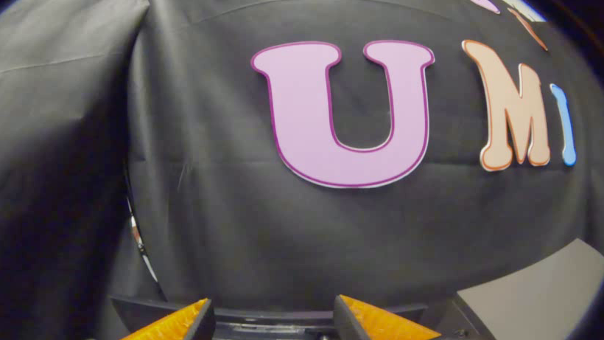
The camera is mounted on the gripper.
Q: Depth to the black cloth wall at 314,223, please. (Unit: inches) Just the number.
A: 16.2
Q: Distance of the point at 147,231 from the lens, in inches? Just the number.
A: 13.4
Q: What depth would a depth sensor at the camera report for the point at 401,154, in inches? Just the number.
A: 15.1
